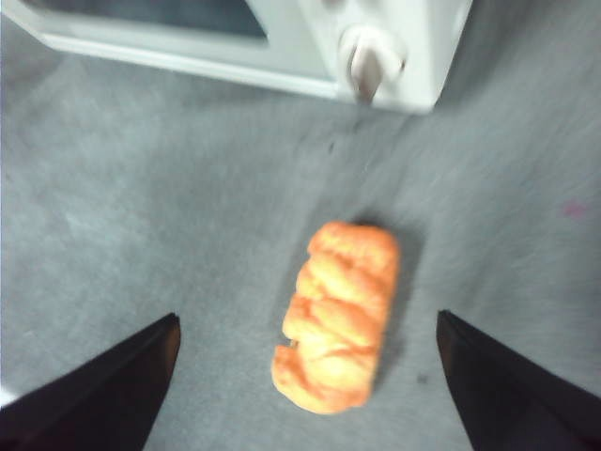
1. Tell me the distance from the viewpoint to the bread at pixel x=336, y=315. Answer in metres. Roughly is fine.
0.23 m
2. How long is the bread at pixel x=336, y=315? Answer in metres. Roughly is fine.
0.11 m
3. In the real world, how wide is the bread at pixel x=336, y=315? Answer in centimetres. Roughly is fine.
6 cm
